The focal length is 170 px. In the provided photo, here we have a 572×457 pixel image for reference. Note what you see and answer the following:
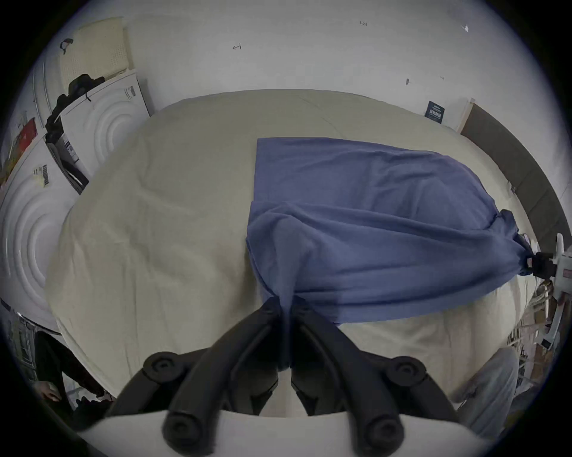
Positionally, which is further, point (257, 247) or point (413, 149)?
point (413, 149)

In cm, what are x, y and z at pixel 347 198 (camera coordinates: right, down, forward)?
(8.4, -4.1, 21.8)

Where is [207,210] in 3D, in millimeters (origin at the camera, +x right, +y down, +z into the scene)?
(-107, -25, 212)

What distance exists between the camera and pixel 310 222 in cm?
19.0

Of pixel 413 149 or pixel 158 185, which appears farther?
pixel 413 149

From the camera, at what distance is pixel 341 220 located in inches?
7.71

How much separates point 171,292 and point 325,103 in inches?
27.14

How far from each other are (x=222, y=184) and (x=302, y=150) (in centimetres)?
14.7

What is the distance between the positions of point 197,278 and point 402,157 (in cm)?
39.6

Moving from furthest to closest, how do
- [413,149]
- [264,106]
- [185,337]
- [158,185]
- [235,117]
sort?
[264,106] → [235,117] → [413,149] → [158,185] → [185,337]

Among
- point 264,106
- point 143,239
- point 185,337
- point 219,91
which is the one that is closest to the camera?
point 185,337

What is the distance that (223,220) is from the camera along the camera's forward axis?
0.20m

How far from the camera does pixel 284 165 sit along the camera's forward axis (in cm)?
25.5

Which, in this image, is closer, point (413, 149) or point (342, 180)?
point (342, 180)

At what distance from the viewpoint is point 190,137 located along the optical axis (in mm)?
340

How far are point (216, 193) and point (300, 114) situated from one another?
1.126 feet

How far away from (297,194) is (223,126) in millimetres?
308

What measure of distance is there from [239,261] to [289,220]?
7.0 cm

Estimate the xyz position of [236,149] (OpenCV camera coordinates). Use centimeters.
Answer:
(-9.5, -15.2, 29.1)

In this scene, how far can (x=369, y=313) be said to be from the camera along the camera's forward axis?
0.498 feet

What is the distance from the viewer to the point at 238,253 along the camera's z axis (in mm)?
180

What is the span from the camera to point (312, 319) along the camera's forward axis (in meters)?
0.08

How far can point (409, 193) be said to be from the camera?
0.22m
